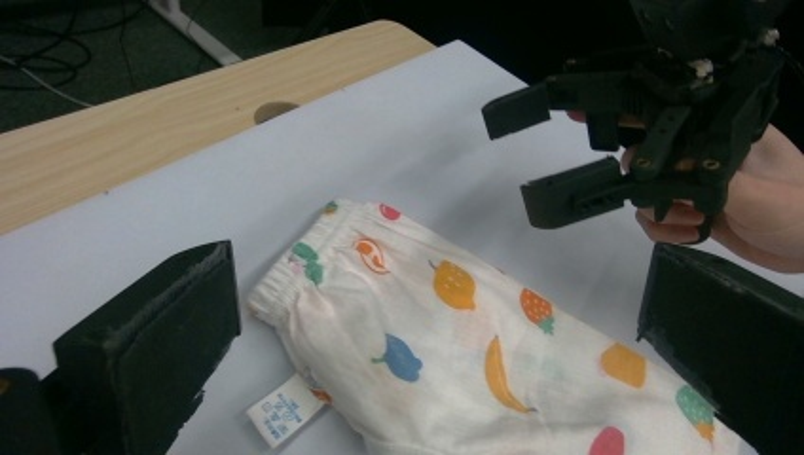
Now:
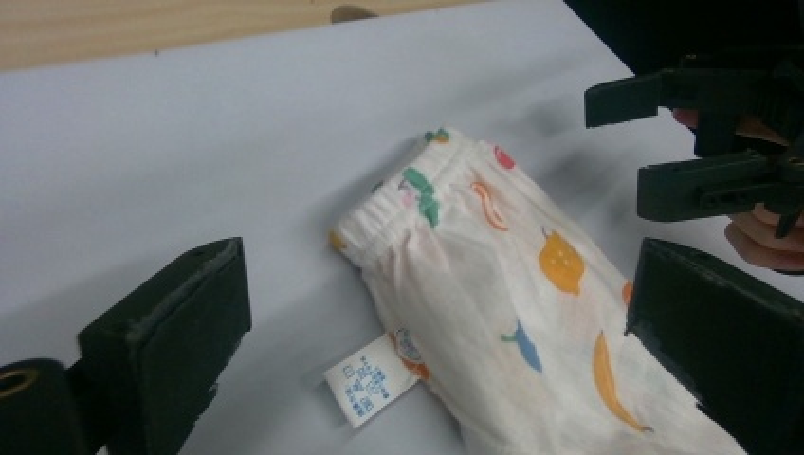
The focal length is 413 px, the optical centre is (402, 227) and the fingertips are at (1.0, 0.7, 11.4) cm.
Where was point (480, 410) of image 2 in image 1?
[362, 418]
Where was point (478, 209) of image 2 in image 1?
[359, 262]
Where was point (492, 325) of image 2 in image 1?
[364, 352]
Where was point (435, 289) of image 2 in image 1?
[317, 333]
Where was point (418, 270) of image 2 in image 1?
[304, 321]
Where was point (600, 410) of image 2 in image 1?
[485, 401]
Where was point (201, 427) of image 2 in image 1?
out of view
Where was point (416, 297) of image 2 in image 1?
[305, 342]
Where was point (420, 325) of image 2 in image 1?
[313, 362]
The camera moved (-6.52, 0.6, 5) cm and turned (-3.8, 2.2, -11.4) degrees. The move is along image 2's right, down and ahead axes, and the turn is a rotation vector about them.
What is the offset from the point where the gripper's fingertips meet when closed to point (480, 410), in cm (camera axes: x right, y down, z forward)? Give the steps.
Match in image 1: (362, 418)
Lens distortion: small
With the camera's turn undone = (362, 418) rotated by (3.8, -2.2, 11.4) degrees = (314, 374)
Parallax in x = 314 - 480 = -166 px
Pixels from centre = 314 - 402 = -88 px
Depth = (focal length · move right - pixels from centre · move ahead) / parallax = (413 · (-6.52) - (-88) · 5) / (-166) = (-2692.76 - (-440)) / (-166) = -2252.76 / (-166) = 13.6 cm
Right of the camera = (x - centre x) · depth / focal length = (480 - 402) · 13.6 / 413 = 2.6 cm
Down from the camera = (y - centre y) · depth / focal length = (410 - 227) · 13.6 / 413 = 6.0 cm
From the fingertips = (right, down, depth) - fingertips = (2.6, 6.0, 13.6) - (1.0, 0.7, 11.4) = (1.6, 5.3, 2.2) cm
Between the fingers? no
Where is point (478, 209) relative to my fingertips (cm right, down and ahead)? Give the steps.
Match in image 1: (359, 262)
Lens distortion: small
With the camera's turn undone = (359, 262) rotated by (3.8, -2.2, 11.4) degrees = (340, 224)
Parallax in x = 340 - 478 = -138 px
Pixels from centre = 340 - 402 = -62 px
Depth = (focal length · move right - pixels from centre · move ahead) / parallax = (413 · (-6.52) - (-62) · 5) / (-138) = (-2692.76 - (-310)) / (-138) = -2382.76 / (-138) = 17.3 cm
Right of the camera = (x - centre x) · depth / focal length = (478 - 402) · 17.3 / 413 = 3.2 cm
Down from the camera = (y - centre y) · depth / focal length = (209 - 227) · 17.3 / 413 = -0.8 cm
From the fingertips = (right, down, depth) - fingertips = (3.2, -0.8, 17.3) - (1.0, 0.7, 11.4) = (2.2, -1.5, 5.9) cm
Between the fingers? no
